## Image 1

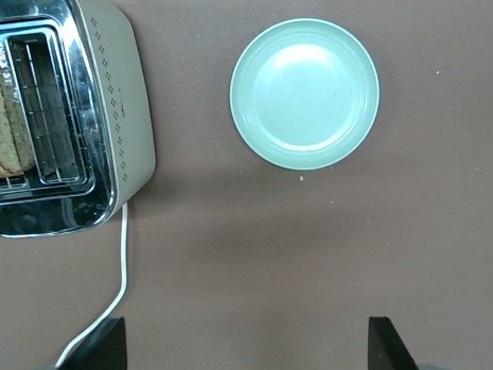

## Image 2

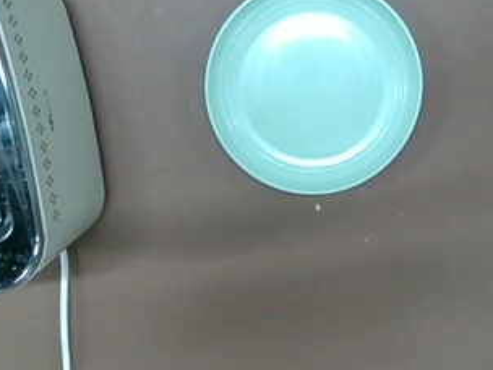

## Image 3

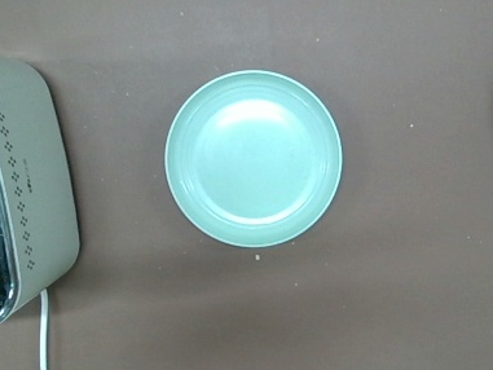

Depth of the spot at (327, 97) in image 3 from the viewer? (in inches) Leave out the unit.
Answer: 22.9
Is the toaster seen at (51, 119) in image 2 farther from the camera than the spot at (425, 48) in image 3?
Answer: No.
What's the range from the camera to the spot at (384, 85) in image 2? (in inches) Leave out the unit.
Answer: 22.8
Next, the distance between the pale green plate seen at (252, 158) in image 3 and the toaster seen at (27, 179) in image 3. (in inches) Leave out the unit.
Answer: 9.4
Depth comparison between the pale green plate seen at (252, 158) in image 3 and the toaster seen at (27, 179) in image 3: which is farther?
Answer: pale green plate
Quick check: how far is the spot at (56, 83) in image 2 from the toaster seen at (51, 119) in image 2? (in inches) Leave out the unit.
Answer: 1.6
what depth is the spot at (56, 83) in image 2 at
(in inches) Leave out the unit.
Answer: 20.2
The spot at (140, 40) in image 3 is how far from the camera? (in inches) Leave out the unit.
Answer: 22.7
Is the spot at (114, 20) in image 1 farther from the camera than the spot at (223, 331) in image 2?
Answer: No.
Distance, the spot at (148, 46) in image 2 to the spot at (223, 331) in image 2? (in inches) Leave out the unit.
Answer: 11.6
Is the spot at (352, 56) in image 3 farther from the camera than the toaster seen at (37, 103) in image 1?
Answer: Yes.
